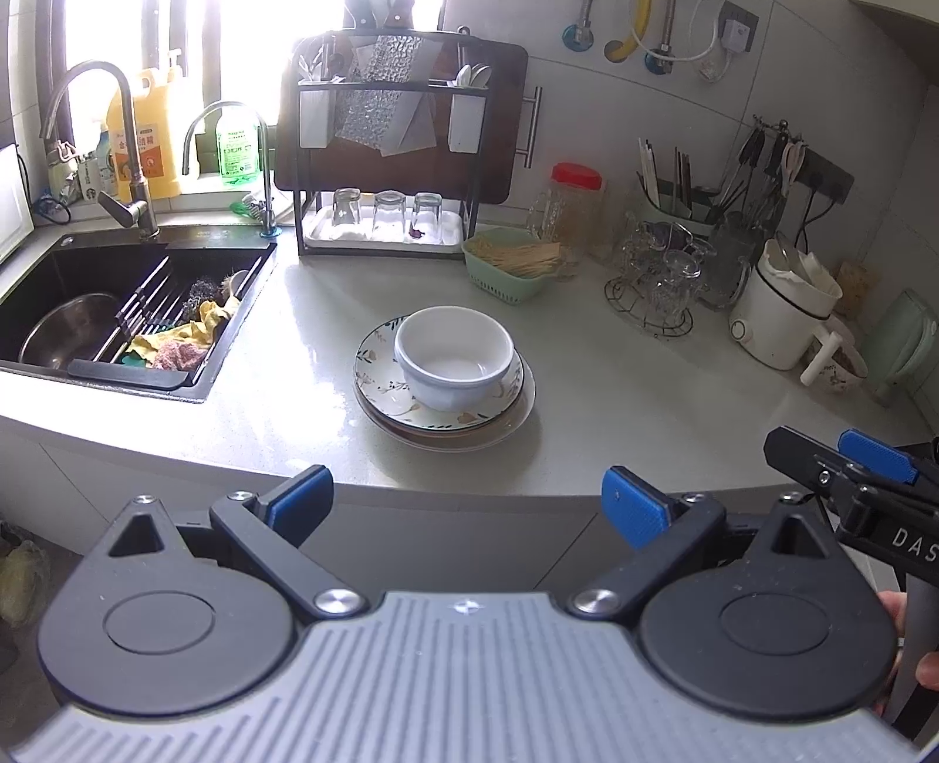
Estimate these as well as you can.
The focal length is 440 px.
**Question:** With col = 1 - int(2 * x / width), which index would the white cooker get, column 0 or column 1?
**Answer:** column 0

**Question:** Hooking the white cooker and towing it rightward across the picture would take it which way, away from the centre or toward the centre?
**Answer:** away from the centre

